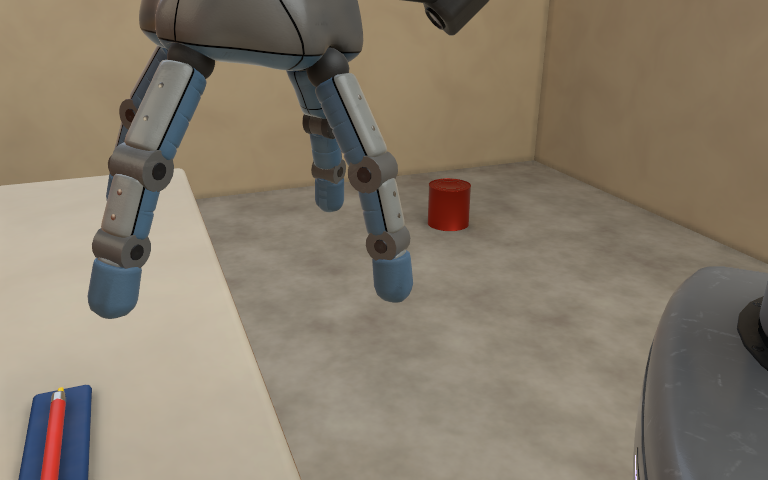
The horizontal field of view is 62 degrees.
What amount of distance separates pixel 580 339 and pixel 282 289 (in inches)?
48.13

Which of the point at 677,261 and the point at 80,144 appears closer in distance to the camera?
the point at 677,261

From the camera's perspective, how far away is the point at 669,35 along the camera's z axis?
130.03 inches

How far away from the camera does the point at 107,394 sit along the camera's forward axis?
28.33 inches

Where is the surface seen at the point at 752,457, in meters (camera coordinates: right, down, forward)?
(0.145, 0.086, 0.251)

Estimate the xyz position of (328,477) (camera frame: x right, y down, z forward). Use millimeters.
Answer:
(-148, 635, 1703)

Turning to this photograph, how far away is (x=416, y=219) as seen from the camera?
3.48m

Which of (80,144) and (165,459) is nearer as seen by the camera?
(165,459)

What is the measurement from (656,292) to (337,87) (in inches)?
107.81

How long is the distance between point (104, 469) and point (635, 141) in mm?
3556

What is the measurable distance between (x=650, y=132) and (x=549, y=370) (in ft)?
6.34

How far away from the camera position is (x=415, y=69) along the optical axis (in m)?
4.00

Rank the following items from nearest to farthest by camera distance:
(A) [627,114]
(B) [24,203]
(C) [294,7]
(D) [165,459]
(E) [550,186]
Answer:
(C) [294,7] < (D) [165,459] < (B) [24,203] < (A) [627,114] < (E) [550,186]

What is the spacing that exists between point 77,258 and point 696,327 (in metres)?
0.99

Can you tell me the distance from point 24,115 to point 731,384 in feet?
12.09

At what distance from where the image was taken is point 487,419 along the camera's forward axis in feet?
6.32

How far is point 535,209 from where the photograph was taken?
363.6cm

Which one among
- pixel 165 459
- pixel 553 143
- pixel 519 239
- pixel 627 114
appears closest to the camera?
pixel 165 459

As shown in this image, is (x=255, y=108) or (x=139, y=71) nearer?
(x=139, y=71)

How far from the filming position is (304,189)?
395.9 cm

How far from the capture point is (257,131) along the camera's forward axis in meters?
3.77

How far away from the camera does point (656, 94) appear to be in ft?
11.29

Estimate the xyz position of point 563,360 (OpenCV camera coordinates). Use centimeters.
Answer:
(62.6, 42.0, 222.0)
